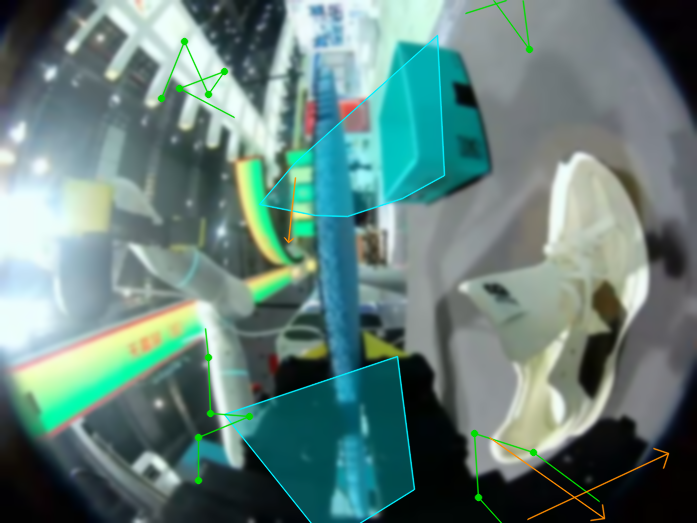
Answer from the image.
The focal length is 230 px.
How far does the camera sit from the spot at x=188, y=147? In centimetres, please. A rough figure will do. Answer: Approximately 466 cm
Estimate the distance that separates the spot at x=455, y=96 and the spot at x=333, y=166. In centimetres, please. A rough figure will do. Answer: Approximately 41 cm
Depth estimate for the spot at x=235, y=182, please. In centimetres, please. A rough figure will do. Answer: Approximately 704 cm
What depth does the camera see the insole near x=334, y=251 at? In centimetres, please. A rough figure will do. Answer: Approximately 6 cm
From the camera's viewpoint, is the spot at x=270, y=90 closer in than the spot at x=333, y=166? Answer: No
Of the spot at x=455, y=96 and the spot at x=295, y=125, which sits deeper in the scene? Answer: The spot at x=295, y=125
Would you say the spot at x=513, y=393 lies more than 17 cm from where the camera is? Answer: Yes
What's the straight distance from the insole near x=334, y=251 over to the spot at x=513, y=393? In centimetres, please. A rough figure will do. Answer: Approximately 38 cm
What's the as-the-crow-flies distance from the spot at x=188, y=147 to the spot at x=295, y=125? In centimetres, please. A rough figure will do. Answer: Approximately 411 cm
